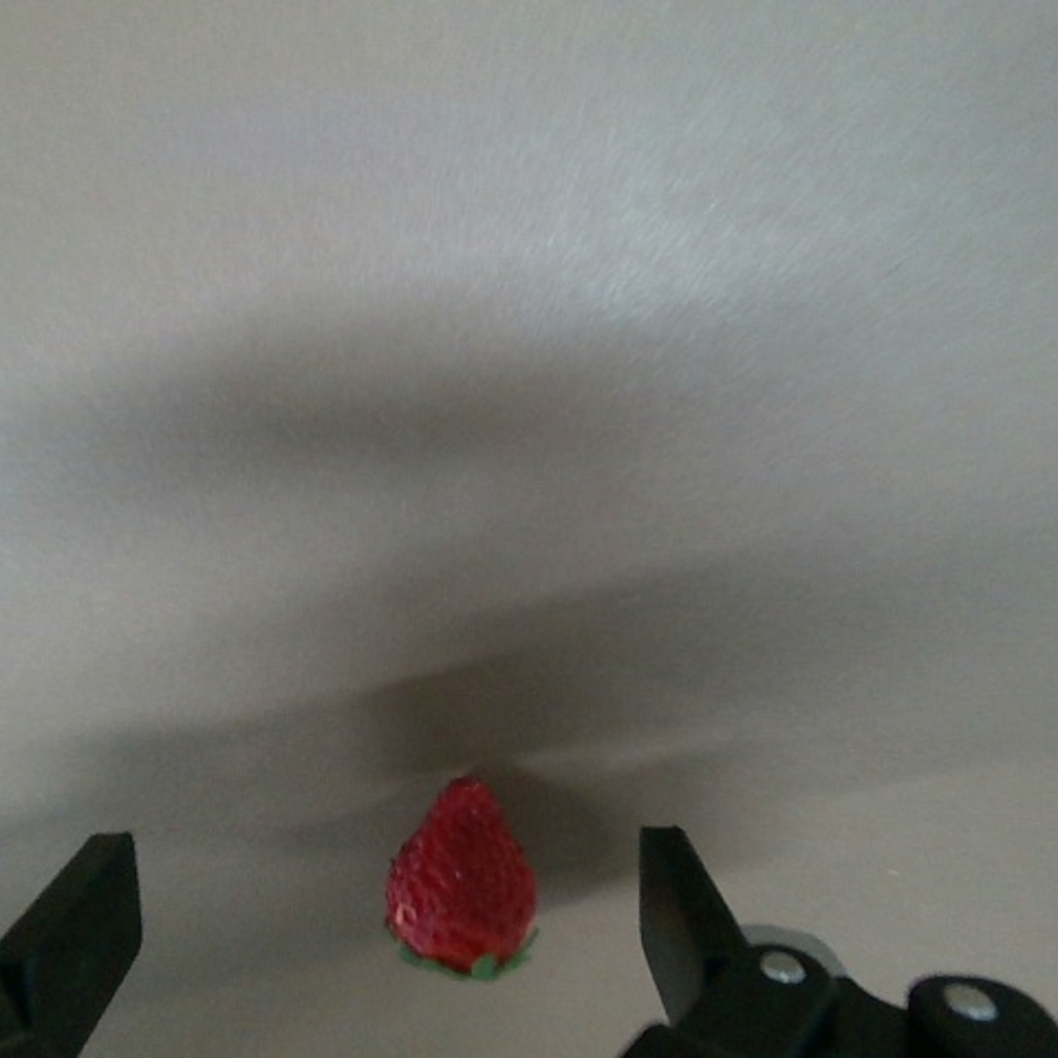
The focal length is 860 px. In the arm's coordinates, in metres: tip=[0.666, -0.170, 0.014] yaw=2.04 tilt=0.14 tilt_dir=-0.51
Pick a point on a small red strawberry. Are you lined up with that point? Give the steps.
Small red strawberry: at (463, 893)
Where the gripper would land: (402, 803)
Error right in the picture ≈ 0.015 m
Error up in the picture ≈ -0.009 m
Picture right, in the arm's axes = (cos(yaw), sin(yaw)) = (cos(2.04), sin(2.04)) = (-0.452, 0.892)
Picture up, in the arm's axes = (-sin(yaw), cos(yaw)) = (-0.892, -0.452)
Move = error right · picture right + error up · picture up = 0.015 · (-0.452, 0.892) + (-0.009) · (-0.892, -0.452) = (0.001, 0.017) m
Goal = tip + move = (0.666, -0.170) + (0.001, 0.017) = (0.667, -0.153) m
Distance to move = √(0.001² + 0.017²) = 0.017 m
Lined up (within 0.02 m)? 0.017 < 0.02, so yes
